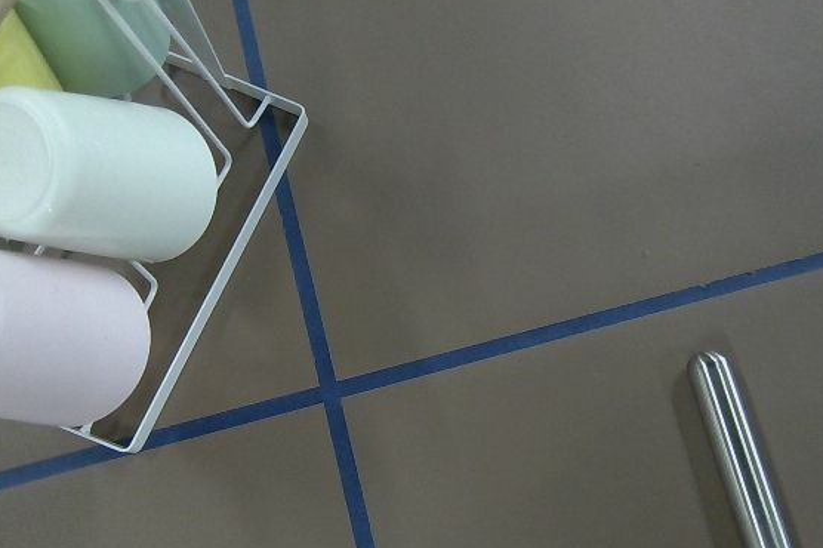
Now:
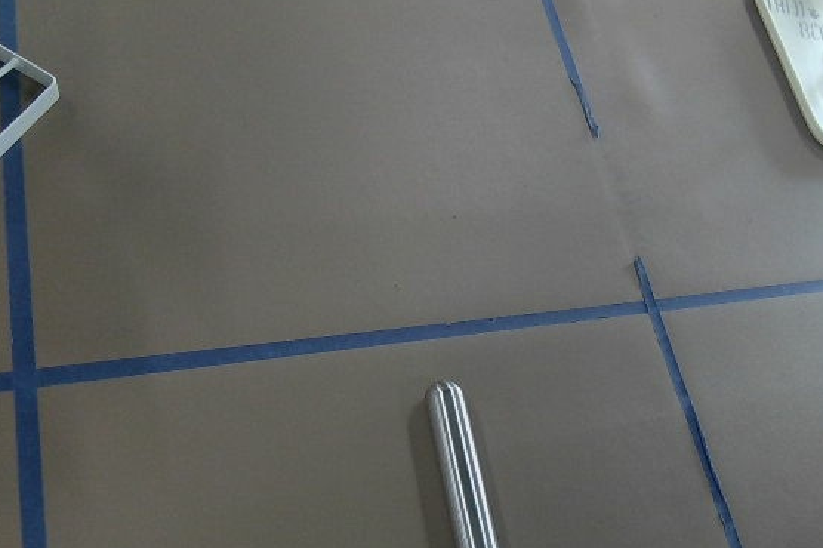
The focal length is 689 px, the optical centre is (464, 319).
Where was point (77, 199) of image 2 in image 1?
[341, 219]
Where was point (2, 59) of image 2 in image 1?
[257, 98]
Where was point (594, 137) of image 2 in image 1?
out of view
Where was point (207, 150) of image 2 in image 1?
[442, 145]
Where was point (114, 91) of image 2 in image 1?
[352, 104]
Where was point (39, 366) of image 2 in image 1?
[339, 379]
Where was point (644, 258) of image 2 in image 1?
out of view
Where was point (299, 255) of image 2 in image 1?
[543, 237]
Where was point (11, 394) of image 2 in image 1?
[321, 407]
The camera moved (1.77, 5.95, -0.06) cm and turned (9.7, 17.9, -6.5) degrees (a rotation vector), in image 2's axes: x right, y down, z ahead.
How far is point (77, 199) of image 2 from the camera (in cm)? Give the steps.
Match in image 1: (341, 219)
Lens distortion: small
With the camera's turn undone = (341, 219) rotated by (-9.7, -17.9, 6.5) degrees = (108, 305)
Parallax in y = 305 - 199 = 106 px
Pixels from centre = 305 - 319 = -14 px
Depth = (focal length * move down - pixels from centre * move ahead) / parallax = (689 * 5.95 - (-14) * (-0.06)) / 106 = (4099.55 - 0.84) / 106 = 4098.71 / 106 = 38.7 cm
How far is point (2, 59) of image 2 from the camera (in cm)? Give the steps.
Match in image 1: (257, 98)
Lens distortion: small
With the camera's turn undone = (257, 98) rotated by (-9.7, -17.9, 6.5) degrees = (30, 161)
Parallax in y = 161 - 59 = 102 px
Pixels from centre = 161 - 319 = -158 px
Depth = (focal length * move down - pixels from centre * move ahead) / parallax = (689 * 5.95 - (-158) * (-0.06)) / 102 = (4099.55 - 9.48) / 102 = 4090.07 / 102 = 40.1 cm
